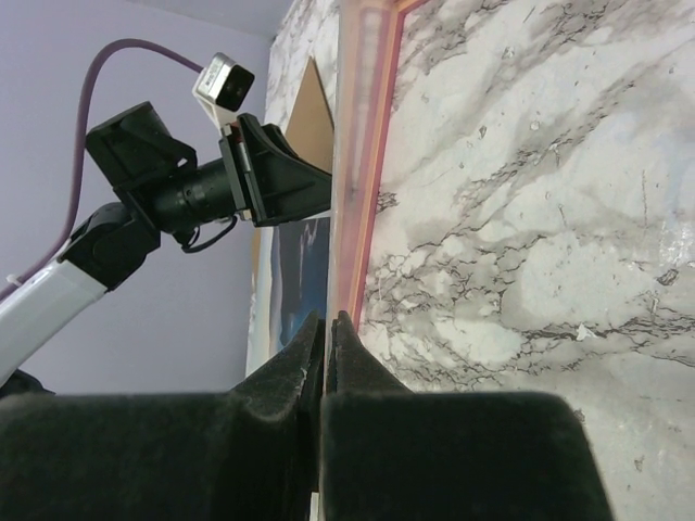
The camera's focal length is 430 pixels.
> How far apart are the spot at column 659, row 60 and the spot at column 218, row 330 in real space, point to point? Round it.
0.86 m.
> From where the camera sits, does the spot at column 174, row 164 lie nearer than the spot at column 218, row 330?
Yes.
> Estimate the distance that separates the spot at column 174, row 164 and the spot at column 386, row 231. Round it.
0.22 m.
